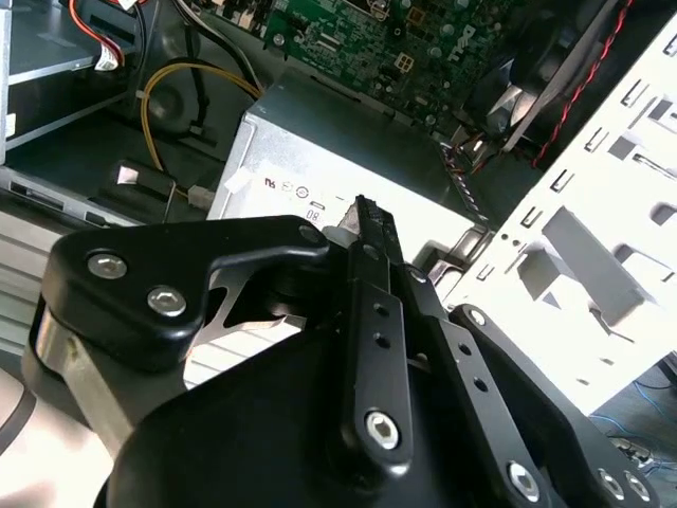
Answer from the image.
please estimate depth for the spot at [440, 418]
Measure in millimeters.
79
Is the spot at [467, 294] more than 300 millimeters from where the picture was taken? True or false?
false
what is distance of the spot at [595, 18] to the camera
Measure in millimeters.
171
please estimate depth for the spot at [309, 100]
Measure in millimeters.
272
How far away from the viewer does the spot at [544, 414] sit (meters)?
0.090
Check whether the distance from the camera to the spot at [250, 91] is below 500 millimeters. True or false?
true
